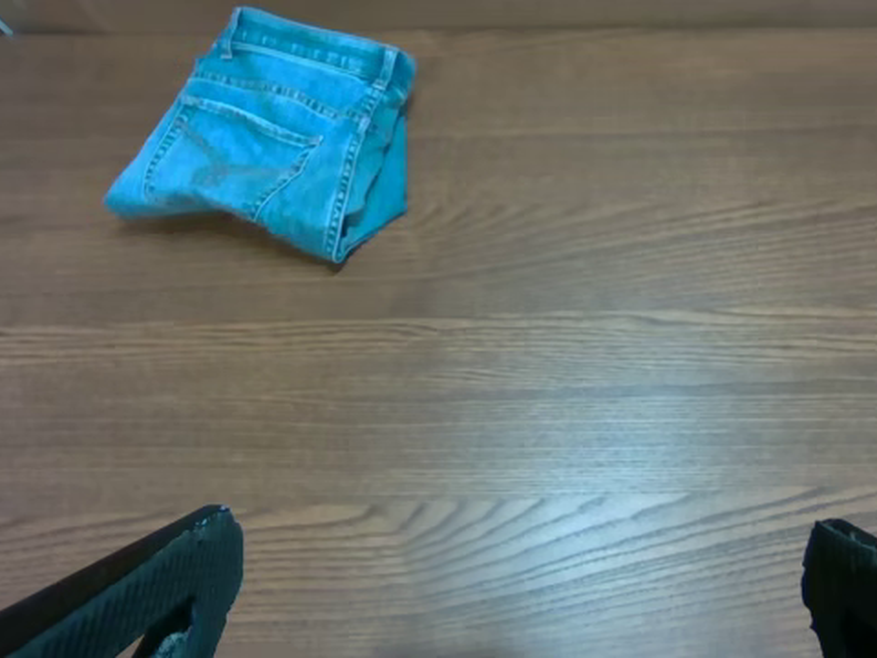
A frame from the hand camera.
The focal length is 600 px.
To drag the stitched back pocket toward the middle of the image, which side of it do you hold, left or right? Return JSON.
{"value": "right"}

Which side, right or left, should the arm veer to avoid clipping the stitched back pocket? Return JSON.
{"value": "right"}

